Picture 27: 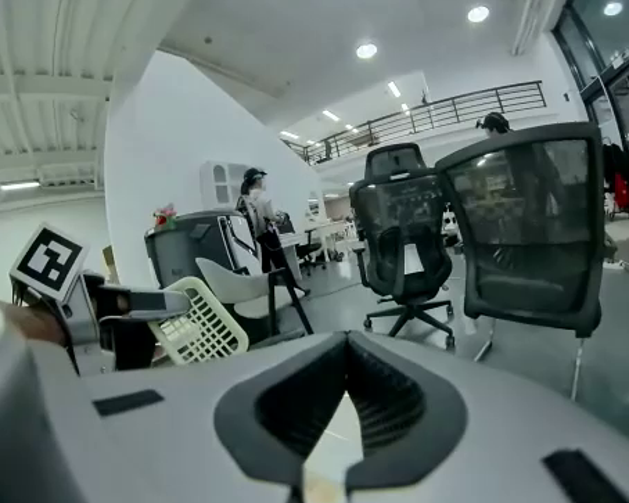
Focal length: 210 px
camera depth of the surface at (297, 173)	4.42 meters
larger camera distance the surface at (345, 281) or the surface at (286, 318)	The surface at (345, 281)
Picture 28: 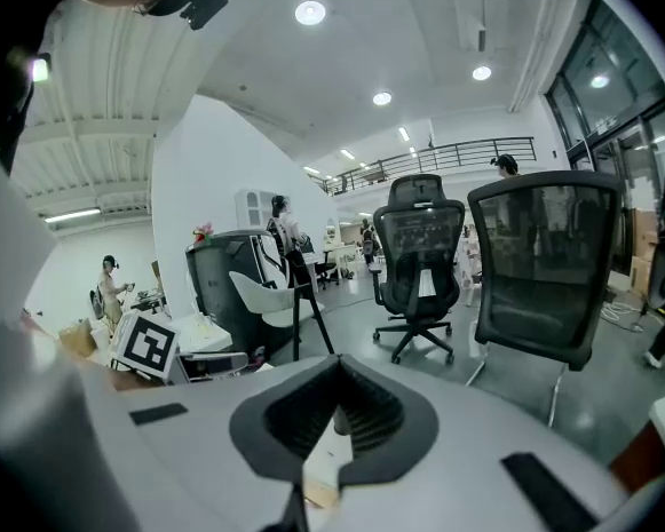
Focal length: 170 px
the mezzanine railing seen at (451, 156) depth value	4.23 meters
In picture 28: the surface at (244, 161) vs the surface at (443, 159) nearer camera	The surface at (244, 161)
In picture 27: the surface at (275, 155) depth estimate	3.91 meters
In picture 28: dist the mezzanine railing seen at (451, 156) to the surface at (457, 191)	1.18 meters
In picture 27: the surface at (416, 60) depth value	4.08 meters
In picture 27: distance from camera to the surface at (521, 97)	2.76 meters
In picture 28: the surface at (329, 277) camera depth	4.20 meters
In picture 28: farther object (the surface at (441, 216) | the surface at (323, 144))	The surface at (323, 144)
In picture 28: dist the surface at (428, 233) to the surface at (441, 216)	0.12 meters
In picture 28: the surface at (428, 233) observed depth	0.88 meters
